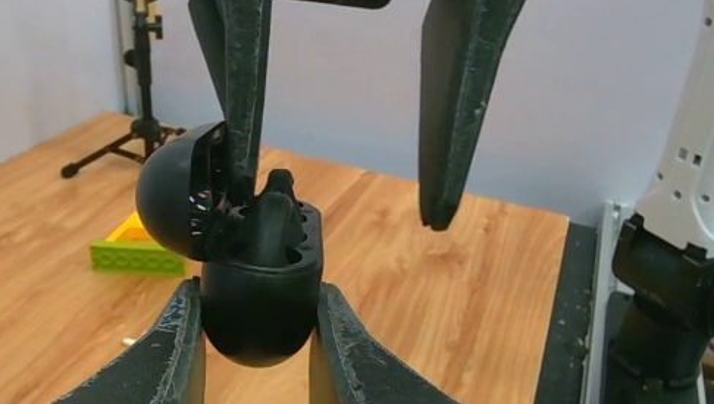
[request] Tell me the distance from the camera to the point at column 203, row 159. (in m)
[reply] 0.119 m
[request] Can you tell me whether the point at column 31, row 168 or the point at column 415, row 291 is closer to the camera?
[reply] the point at column 415, row 291
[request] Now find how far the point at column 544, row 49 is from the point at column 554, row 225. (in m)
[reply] 0.210 m
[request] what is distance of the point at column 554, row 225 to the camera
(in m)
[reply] 0.793 m
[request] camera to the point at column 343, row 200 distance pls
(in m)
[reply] 0.799 m
